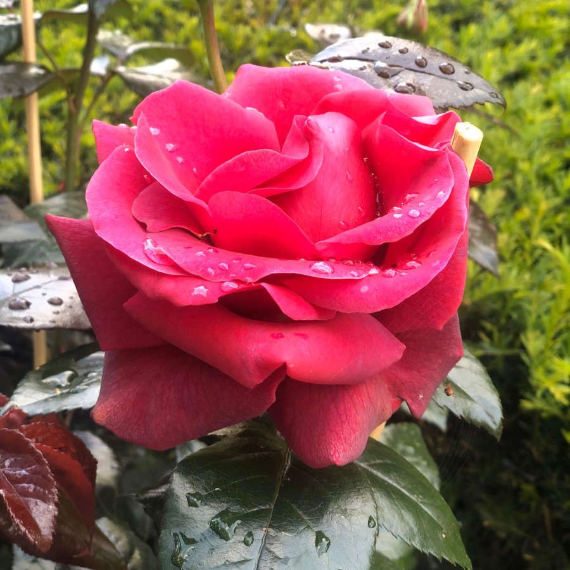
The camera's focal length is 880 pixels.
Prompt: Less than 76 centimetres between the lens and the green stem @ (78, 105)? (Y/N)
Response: Y.

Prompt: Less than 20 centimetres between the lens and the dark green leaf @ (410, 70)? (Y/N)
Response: N.

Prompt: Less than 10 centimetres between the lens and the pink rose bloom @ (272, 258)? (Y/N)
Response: N.

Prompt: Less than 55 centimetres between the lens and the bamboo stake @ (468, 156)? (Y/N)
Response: Y.

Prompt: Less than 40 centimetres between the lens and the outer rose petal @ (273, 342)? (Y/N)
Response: Y.

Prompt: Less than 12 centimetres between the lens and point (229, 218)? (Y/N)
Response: N.

